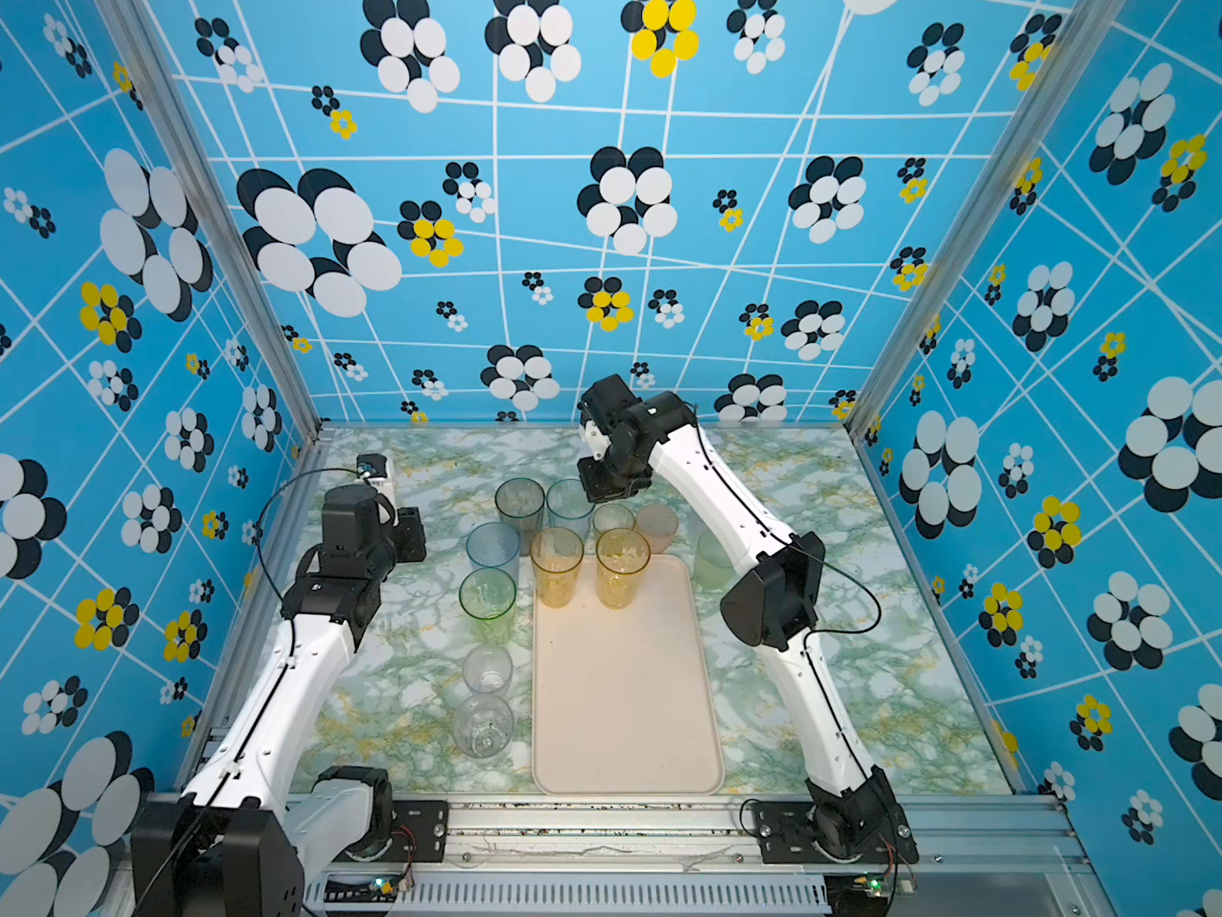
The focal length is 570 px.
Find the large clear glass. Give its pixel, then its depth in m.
(482, 724), 0.838 m
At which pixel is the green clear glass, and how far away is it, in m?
(486, 597), 0.908 m
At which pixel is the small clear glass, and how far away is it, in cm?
(486, 668), 89.0 cm
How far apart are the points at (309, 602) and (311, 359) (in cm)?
71.8
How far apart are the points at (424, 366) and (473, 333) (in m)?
0.134
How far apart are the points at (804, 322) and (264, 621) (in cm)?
111.2
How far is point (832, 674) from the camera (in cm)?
88.9
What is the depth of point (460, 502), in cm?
110.6
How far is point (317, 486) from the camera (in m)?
1.135
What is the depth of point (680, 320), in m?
1.082
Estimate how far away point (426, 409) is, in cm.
124.8
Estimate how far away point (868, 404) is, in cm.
119.6
